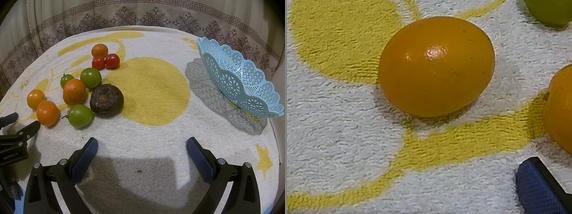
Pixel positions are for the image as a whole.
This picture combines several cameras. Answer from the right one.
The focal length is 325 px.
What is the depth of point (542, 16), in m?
0.14
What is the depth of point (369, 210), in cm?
10.5
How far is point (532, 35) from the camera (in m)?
0.15
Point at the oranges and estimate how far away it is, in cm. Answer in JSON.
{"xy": [436, 66], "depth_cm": 10.5}
